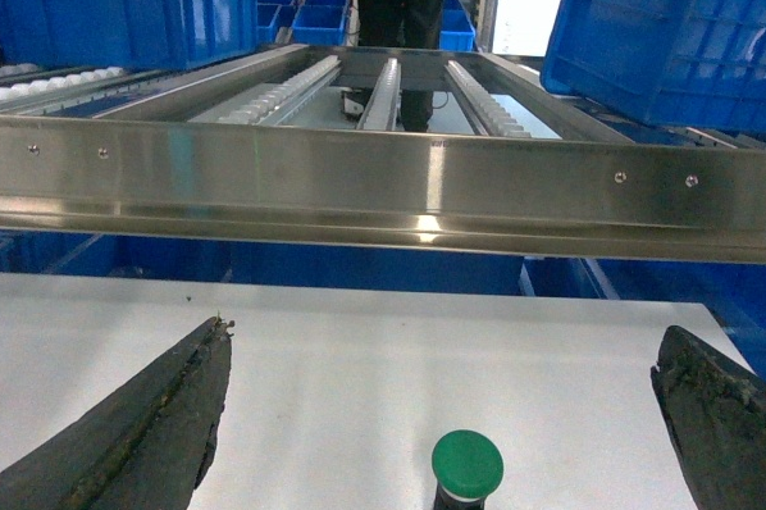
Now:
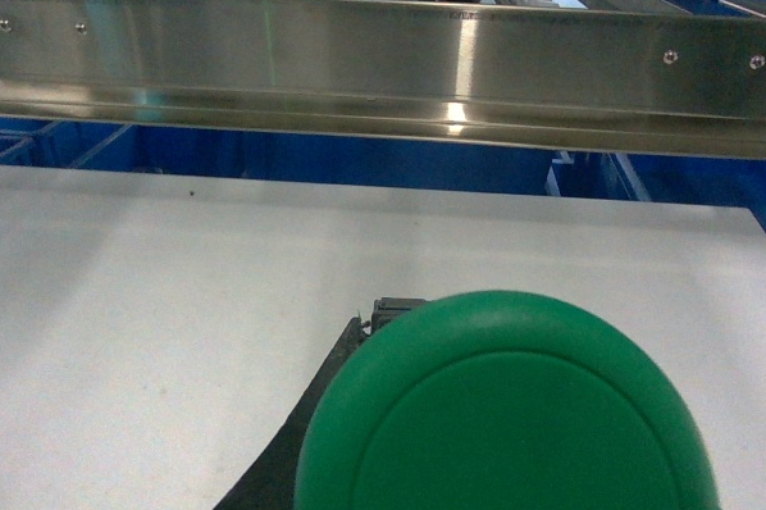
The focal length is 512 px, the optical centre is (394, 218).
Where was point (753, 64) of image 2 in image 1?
[689, 183]
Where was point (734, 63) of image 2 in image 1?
[674, 182]
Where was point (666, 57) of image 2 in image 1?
[617, 177]
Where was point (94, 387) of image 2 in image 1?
hidden
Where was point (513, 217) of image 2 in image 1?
[491, 316]
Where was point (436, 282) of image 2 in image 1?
[423, 381]
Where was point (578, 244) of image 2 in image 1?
[552, 340]
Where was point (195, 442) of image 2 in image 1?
out of view
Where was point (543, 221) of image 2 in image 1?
[519, 319]
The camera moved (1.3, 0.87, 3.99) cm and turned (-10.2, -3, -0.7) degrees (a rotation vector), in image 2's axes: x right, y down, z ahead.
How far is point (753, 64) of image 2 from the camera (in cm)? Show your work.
Match in image 1: (689, 183)
Lens distortion: small
With the camera's turn undone = (689, 183) rotated by (10.2, 3, 0.7) degrees = (736, 91)
Shift in y = 91 - 64 = 27 px
Pixels from centre = 91 - 218 = -127 px
Depth = (focal length * move down - pixels from centre * move ahead) / shift = (512 * 0.87 - (-127) * 3.99) / 27 = (445.44 - (-506.73)) / 27 = 952.17 / 27 = 35.3 cm
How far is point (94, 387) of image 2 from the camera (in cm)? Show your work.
Match in image 1: hidden, so can't triangulate
Depth ≈ 32.1 cm
